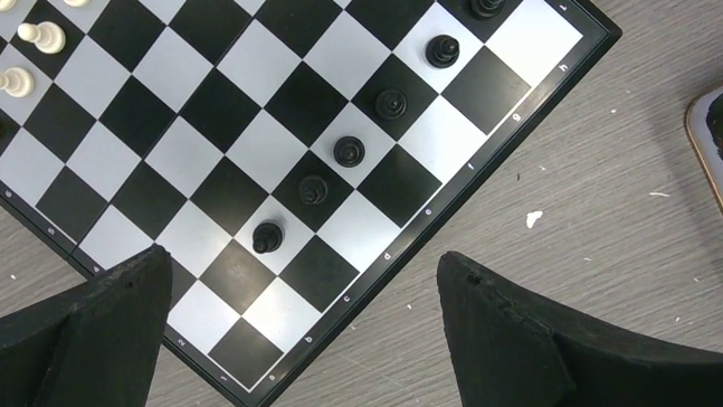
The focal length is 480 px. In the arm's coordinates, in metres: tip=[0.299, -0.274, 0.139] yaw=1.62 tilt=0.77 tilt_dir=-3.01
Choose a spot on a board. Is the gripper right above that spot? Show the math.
Board: at (208, 72)
Going straight down, the gripper lands at: (323, 212)
Offset right in the image ≈ -0.060 m
Offset up in the image ≈ 0.072 m
Image right, in the arm's axes = (cos(yaw), sin(yaw)) = (cos(1.62), sin(1.62)) = (-0.049, 0.999)
Image up, in the arm's axes = (-sin(yaw), cos(yaw)) = (-0.999, -0.049)
Move = offset right · image right + offset up · image up = -0.060 · (-0.049, 0.999) + 0.072 · (-0.999, -0.049) = (-0.069, -0.063) m
Target = tip + move = (0.299, -0.274) + (-0.069, -0.063) = (0.230, -0.337) m
Length of the move = √((-0.069)² + (-0.063)²) = 0.093 m
Lined up (within 0.02 m)? 0.093 ≥ 0.02, so no
